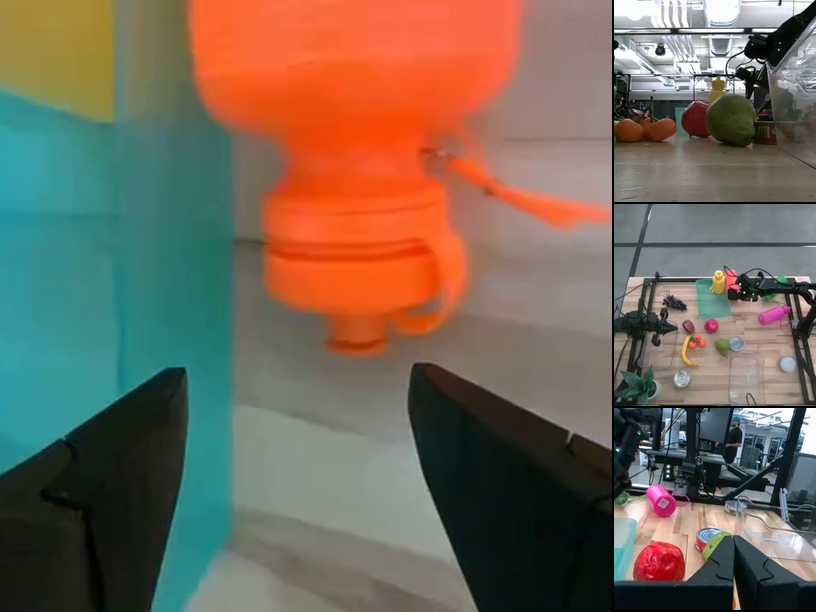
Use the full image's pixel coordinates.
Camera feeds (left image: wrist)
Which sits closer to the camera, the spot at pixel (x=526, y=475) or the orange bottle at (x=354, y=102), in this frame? The spot at pixel (x=526, y=475)
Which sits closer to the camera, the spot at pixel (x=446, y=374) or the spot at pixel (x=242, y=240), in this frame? The spot at pixel (x=446, y=374)
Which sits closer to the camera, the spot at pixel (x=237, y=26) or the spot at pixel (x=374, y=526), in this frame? The spot at pixel (x=237, y=26)
